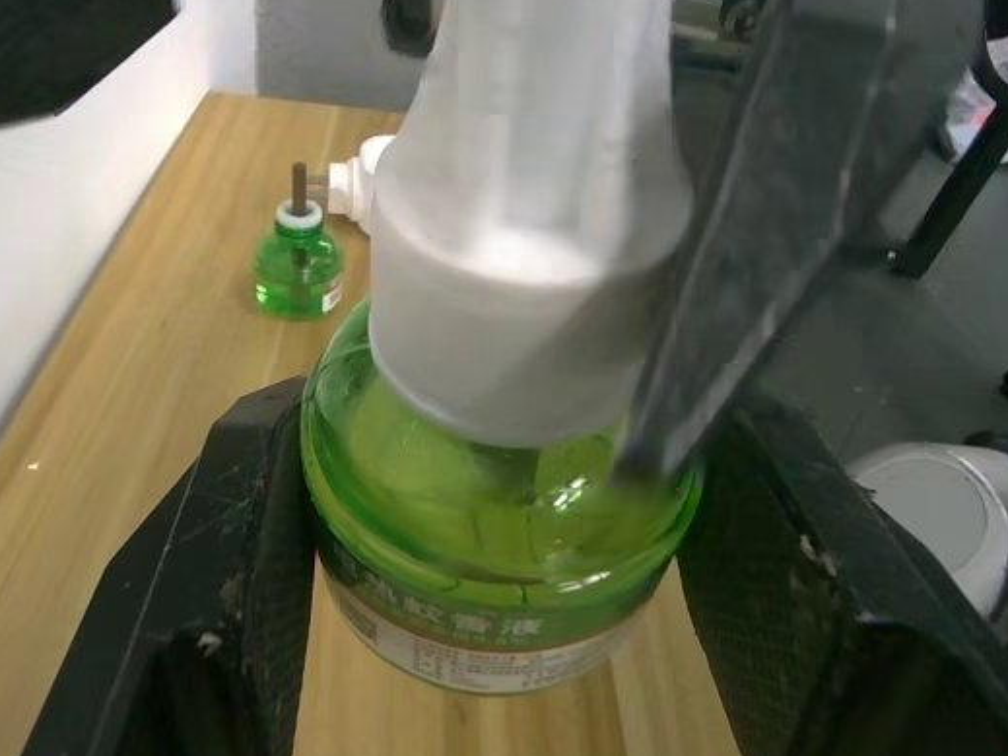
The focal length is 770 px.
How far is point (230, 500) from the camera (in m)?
0.066
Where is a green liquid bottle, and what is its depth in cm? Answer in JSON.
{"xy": [494, 570], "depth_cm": 6.5}
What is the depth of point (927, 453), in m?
0.324
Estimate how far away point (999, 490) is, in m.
0.296
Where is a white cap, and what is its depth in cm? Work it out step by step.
Position in the image: (533, 214)
Endpoints: (387, 150), (678, 159)
Apparent span = √((678 - 387)² + (159 - 150)²) = 291 px
True span ≈ 2.2 cm
Depth = focal length × true span / apparent span = 770 × 2.2 / 291 = 5.8 cm
